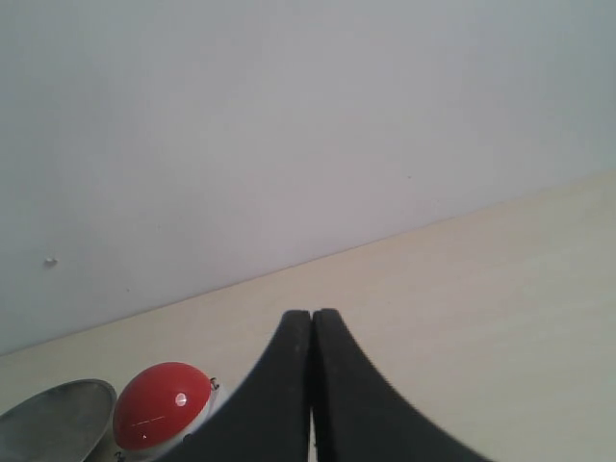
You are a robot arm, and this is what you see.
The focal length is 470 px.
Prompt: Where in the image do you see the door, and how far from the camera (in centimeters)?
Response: I don't see the door anywhere in the frame.

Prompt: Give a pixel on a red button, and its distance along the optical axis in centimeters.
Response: <159, 405>, 40.7 centimetres

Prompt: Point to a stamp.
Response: This image doesn't seem to have a stamp in it.

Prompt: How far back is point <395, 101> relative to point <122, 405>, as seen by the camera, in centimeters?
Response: Approximately 20.1 centimetres.

